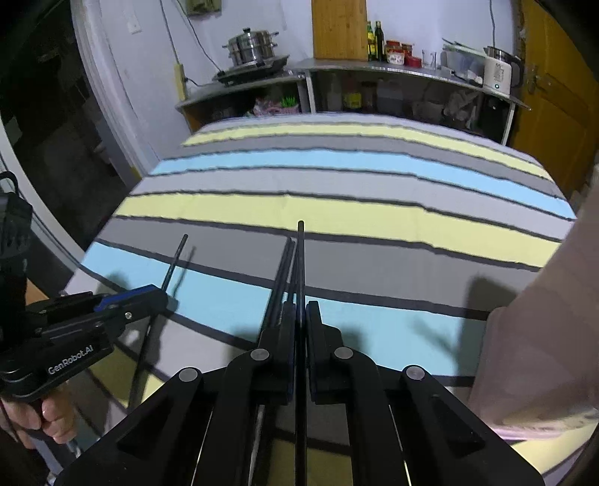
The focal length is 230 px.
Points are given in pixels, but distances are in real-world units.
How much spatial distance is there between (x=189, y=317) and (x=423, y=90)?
150.1 cm

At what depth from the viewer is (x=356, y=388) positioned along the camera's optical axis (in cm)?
6.1

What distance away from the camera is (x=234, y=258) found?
0.197 metres

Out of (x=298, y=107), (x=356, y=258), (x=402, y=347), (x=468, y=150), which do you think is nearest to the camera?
(x=402, y=347)

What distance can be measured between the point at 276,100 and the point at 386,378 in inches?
47.30

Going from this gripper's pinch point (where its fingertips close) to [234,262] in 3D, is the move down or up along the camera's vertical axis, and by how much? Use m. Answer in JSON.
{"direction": "up", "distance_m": 0.026}

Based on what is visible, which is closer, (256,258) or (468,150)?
(256,258)

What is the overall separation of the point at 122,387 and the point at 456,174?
1.387 ft

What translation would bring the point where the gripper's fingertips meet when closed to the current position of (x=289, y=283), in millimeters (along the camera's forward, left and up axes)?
(45, 7, 11)

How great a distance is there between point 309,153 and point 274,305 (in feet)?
0.702

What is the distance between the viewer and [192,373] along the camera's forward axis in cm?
6.3

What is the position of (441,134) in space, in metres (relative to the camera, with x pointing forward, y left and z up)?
(0.298, -0.246, 0.199)

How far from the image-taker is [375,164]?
0.827 ft

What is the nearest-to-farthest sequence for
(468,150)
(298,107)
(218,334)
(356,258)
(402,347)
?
(402,347)
(218,334)
(356,258)
(468,150)
(298,107)

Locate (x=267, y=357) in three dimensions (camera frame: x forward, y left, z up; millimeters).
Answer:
(75, 11, -38)

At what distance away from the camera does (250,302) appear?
0.169 metres

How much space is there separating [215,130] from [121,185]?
236.3cm

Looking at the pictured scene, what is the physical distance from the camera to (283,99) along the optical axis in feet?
3.104

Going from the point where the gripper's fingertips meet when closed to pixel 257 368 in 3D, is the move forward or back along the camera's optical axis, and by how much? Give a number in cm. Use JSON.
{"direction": "back", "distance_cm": 5.9}

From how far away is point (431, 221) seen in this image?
18.6 cm

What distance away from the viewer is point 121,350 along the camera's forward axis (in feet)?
0.500

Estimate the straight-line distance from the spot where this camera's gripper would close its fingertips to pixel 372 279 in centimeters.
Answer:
6.6

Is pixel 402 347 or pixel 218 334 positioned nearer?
pixel 402 347

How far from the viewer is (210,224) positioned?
0.231 m

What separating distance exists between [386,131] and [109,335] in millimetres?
405

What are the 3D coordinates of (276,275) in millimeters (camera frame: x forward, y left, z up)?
(180, 17, -20)

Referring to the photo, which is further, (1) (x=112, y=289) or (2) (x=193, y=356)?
(1) (x=112, y=289)
